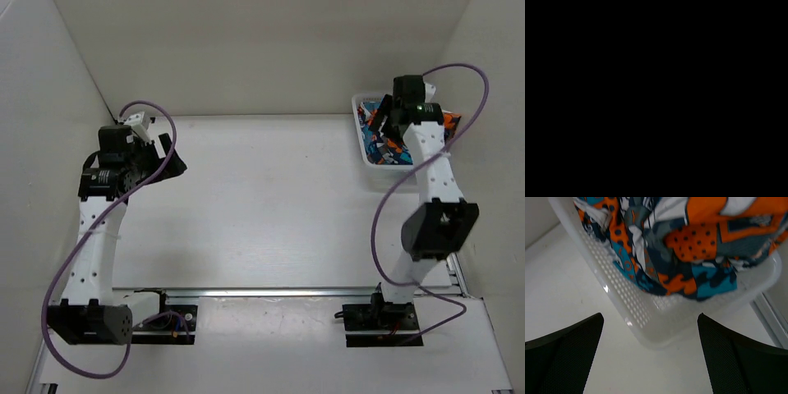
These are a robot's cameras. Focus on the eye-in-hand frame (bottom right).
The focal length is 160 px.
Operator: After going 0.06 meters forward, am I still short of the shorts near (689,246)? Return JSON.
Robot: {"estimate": true}
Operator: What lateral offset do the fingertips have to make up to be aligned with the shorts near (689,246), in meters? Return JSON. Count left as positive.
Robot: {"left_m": -0.051}
